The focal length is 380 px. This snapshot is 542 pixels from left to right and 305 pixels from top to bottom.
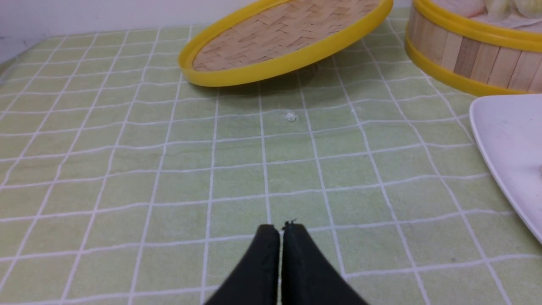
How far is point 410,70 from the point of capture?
443 millimetres

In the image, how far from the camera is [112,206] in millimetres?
316

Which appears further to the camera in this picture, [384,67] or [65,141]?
[384,67]

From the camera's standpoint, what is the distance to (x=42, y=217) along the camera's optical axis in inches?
12.34

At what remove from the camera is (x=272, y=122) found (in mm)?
388

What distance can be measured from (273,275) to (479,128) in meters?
0.31

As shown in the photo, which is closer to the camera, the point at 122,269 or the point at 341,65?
the point at 122,269

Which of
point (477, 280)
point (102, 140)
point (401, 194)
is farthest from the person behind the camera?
point (102, 140)

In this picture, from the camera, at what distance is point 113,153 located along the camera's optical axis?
1.208 ft

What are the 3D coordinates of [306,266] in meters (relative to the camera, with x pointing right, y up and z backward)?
(0.008, -0.025, -0.088)

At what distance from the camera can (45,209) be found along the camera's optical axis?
319 mm

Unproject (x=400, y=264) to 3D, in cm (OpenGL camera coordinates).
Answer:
(8.6, -7.3, -25.9)

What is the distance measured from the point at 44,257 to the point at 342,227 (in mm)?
221

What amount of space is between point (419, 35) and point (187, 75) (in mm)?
265

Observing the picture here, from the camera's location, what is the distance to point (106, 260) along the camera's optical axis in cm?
27.8

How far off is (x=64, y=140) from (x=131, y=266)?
0.19m

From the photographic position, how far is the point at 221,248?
279 mm

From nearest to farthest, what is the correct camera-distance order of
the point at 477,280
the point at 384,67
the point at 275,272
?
1. the point at 275,272
2. the point at 477,280
3. the point at 384,67

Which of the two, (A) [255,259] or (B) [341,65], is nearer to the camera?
(A) [255,259]

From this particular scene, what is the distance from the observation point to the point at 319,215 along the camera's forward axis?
0.29 m

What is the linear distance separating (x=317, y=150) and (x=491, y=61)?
19.3 cm

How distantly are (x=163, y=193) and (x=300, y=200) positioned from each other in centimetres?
11.7

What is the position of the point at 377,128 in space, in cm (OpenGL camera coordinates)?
(10.0, 2.8, -36.6)
